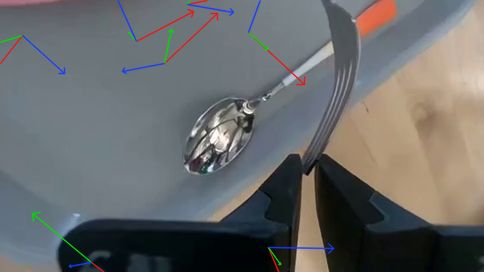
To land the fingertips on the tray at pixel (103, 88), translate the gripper 10 cm to the left, 2 cm up and 5 cm forward.
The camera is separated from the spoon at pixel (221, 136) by 17 cm.
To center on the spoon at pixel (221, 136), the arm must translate left.
